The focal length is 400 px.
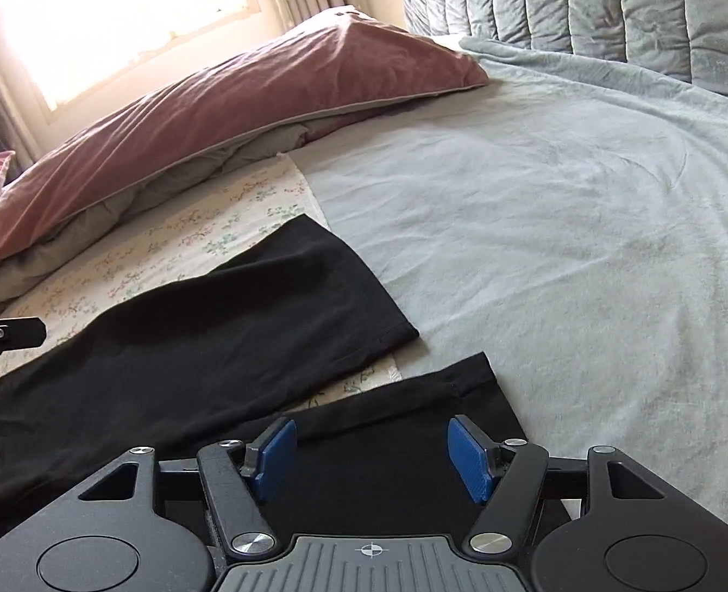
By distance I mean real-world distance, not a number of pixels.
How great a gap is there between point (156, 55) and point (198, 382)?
247.0 centimetres

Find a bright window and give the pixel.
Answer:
[117, 17]

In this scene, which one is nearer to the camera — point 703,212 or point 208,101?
point 703,212

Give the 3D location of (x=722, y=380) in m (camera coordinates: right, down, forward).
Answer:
(0.199, 0.042, 0.156)

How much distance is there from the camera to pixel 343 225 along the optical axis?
39.2cm

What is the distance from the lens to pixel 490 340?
23.5 centimetres

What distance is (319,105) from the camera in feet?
2.071

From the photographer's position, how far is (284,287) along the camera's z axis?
0.327 m

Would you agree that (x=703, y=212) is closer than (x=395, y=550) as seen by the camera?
No

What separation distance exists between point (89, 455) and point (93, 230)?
544 mm

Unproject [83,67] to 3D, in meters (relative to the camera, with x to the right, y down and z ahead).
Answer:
(-1.742, -1.464, 1.779)

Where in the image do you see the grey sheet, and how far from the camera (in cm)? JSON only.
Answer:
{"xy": [562, 234], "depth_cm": 29.3}

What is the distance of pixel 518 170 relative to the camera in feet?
1.273

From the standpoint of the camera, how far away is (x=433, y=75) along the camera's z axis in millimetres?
659

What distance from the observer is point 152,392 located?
0.276 m

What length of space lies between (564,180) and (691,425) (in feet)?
0.895

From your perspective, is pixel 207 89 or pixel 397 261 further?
pixel 207 89

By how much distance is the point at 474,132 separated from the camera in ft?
1.620

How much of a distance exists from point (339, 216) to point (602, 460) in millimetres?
361
